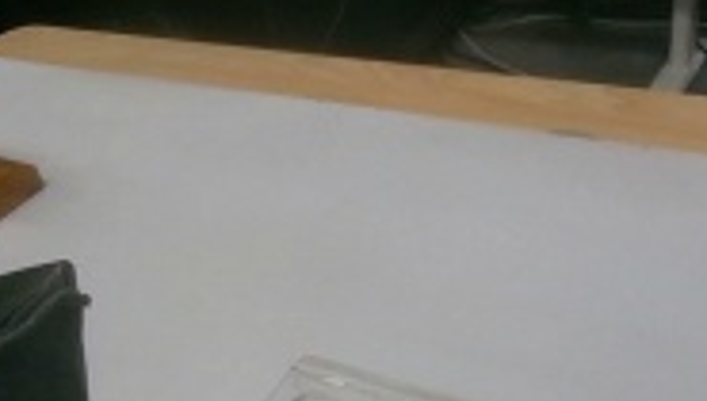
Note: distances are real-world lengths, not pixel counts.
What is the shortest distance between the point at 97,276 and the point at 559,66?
64.14 inches

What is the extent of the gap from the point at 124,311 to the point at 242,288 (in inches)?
2.16

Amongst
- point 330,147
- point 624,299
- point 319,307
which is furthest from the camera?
point 330,147

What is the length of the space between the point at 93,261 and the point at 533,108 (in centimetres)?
27.4

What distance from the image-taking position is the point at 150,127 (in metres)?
0.530

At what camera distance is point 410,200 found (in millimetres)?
417

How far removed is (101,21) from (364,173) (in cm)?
147.7

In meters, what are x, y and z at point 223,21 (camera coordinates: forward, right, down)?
(1.795, -0.273, -0.377)

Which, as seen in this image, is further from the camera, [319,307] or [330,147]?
[330,147]

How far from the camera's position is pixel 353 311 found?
35.4 cm

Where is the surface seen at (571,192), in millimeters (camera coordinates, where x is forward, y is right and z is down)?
(400, 106, -3)

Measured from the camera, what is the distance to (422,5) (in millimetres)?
1914

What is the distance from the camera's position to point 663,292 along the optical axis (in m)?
0.333

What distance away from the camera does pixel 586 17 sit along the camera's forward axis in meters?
1.731

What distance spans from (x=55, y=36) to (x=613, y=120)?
0.508m

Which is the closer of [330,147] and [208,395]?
[208,395]

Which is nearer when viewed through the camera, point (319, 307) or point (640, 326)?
point (640, 326)

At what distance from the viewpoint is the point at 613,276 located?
34.5 centimetres

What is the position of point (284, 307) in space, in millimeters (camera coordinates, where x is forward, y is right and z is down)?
(363, -30, 47)

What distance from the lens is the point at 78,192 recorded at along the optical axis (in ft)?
1.555

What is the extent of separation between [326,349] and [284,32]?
148.6 centimetres

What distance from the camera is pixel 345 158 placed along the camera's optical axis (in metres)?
0.461

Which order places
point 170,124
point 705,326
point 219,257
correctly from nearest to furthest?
point 705,326 → point 219,257 → point 170,124
